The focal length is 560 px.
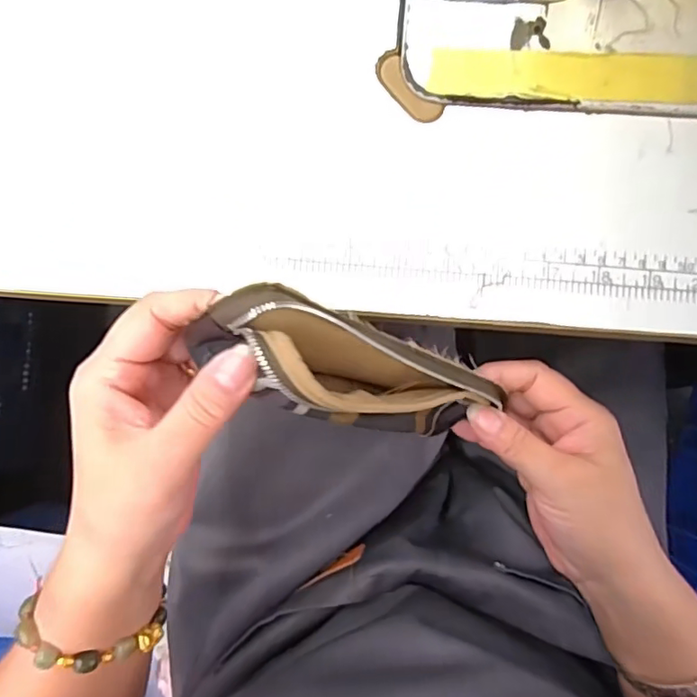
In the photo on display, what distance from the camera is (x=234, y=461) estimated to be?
39.2 centimetres

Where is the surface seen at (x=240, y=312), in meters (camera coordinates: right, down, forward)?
(-0.044, -0.014, 0.230)

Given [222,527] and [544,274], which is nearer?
[544,274]

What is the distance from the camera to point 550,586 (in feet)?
1.209

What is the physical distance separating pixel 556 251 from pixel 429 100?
0.103 meters

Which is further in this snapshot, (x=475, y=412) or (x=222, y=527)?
(x=222, y=527)

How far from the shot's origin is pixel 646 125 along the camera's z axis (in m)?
0.292

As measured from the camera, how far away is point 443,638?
296 millimetres

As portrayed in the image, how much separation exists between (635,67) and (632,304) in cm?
12.1

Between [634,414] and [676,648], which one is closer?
[676,648]

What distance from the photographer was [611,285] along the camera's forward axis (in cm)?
29.0

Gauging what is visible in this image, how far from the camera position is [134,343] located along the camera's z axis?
236mm

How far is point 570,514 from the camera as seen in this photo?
0.931 ft

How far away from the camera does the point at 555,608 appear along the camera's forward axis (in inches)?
14.32

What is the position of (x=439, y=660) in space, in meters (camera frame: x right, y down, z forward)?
(0.045, 0.157, 0.278)

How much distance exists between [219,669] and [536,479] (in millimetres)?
245

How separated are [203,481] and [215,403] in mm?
196

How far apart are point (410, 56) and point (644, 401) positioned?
1.114 ft

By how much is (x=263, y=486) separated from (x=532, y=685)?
0.205 meters

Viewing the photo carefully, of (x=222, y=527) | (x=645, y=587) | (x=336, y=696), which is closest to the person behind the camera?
(x=336, y=696)

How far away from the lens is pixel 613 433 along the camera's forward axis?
0.301 m

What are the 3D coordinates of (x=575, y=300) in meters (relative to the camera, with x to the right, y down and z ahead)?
(0.116, -0.024, 0.291)

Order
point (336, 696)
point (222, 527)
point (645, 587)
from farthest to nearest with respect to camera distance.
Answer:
1. point (222, 527)
2. point (645, 587)
3. point (336, 696)
